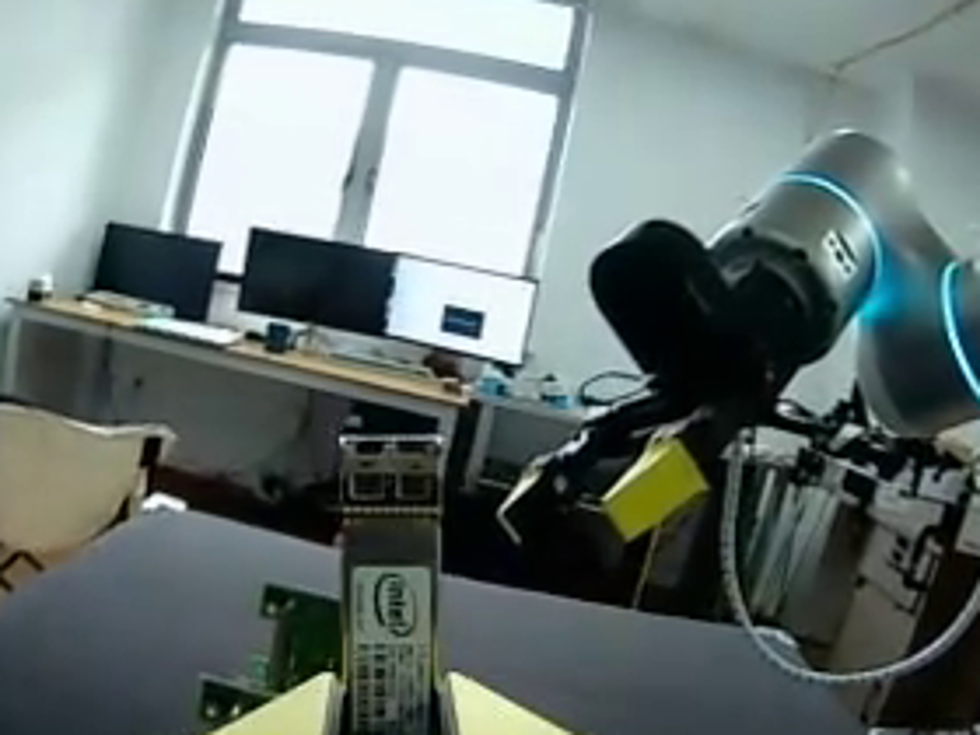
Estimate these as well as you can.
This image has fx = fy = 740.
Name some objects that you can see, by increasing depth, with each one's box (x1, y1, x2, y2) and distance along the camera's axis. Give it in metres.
1. green circuit board: [200, 584, 343, 732]; 0.262 m
2. computer monitor: [385, 256, 536, 368]; 2.866 m
3. computer monitor: [238, 228, 396, 336]; 2.963 m
4. computer monitor: [91, 224, 220, 322]; 3.201 m

